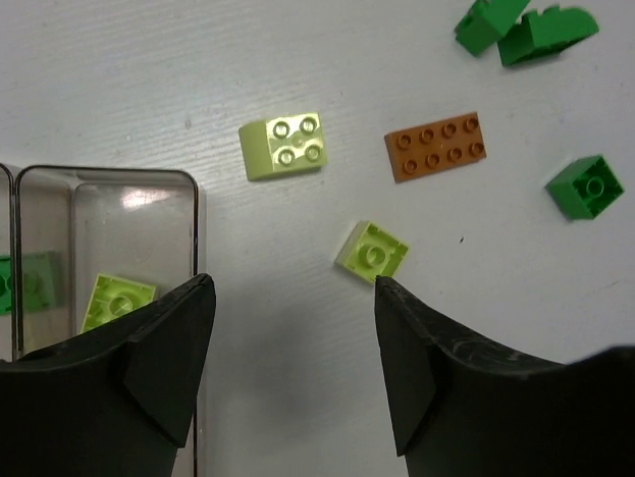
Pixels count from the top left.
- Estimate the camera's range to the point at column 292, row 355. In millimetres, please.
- 258 millimetres.
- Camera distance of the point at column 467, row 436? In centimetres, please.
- 6.6 centimetres.
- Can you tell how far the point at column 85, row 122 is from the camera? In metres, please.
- 0.228 metres.
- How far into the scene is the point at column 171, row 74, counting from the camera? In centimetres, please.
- 23.6 centimetres.
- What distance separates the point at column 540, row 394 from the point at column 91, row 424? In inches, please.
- 2.6 inches.
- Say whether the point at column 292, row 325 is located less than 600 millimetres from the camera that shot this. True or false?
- True.
